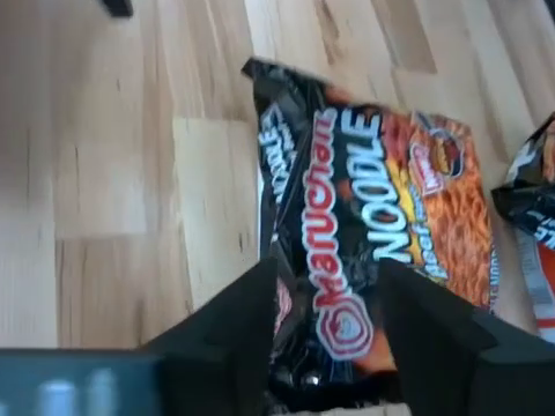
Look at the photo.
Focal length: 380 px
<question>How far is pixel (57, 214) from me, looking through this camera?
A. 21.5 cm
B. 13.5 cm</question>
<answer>B</answer>
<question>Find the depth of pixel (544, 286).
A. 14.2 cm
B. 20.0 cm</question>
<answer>B</answer>
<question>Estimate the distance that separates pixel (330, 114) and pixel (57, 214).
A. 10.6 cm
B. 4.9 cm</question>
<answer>A</answer>
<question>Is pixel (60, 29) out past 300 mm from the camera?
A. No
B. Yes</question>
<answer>A</answer>
